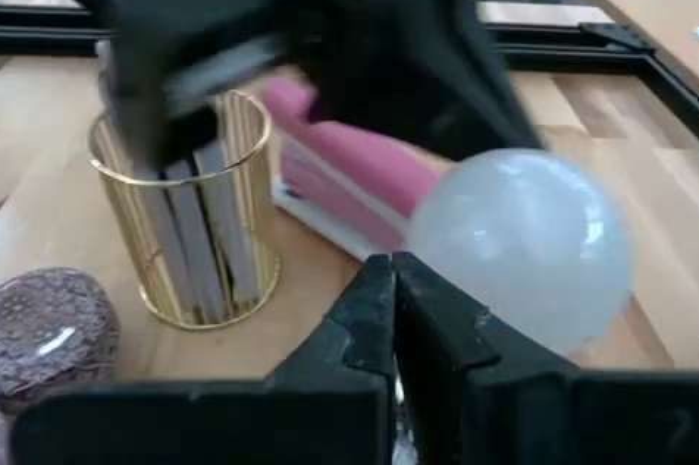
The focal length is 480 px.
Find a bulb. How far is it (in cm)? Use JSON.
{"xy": [516, 231], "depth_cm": 12.1}
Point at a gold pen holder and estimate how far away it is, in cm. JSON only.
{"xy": [196, 302], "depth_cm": 23.8}
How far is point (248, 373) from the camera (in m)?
0.229
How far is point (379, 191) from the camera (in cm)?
24.4
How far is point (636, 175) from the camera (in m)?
0.358
